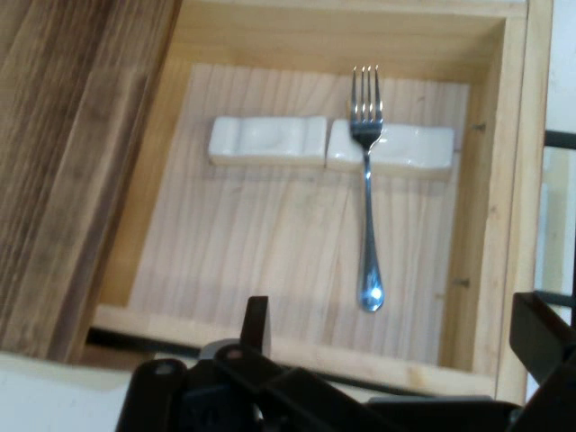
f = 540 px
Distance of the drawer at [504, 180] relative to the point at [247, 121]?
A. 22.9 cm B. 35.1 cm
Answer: A.
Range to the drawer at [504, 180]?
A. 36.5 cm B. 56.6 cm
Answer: A.
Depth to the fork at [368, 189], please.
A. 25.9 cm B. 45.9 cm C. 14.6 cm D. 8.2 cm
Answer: B.
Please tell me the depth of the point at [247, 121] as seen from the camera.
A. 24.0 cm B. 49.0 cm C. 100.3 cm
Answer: B.
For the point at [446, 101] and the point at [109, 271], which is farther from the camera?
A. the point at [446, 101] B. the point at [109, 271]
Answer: A.
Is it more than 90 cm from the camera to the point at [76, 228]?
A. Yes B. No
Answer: B.
